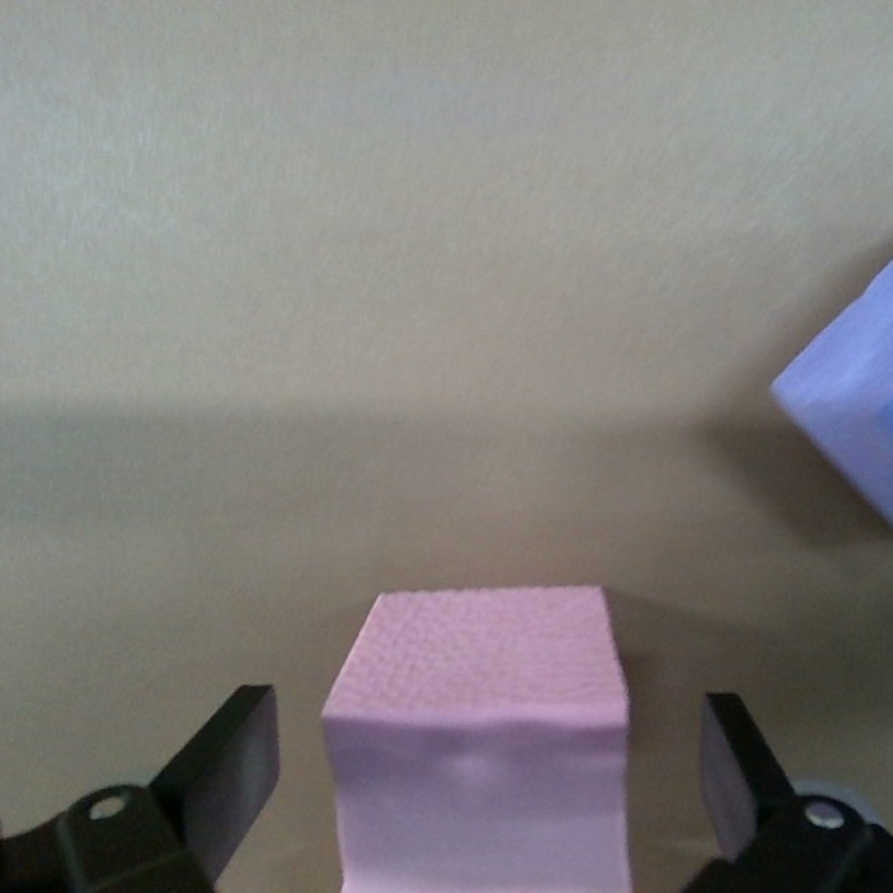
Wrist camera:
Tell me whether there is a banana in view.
No, there is no banana in view.
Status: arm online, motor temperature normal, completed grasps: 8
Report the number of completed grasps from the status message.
The status message reports 8 completed grasps.
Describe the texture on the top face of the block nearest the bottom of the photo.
Bumpy, finely wrinkled
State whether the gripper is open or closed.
The gripper is open.
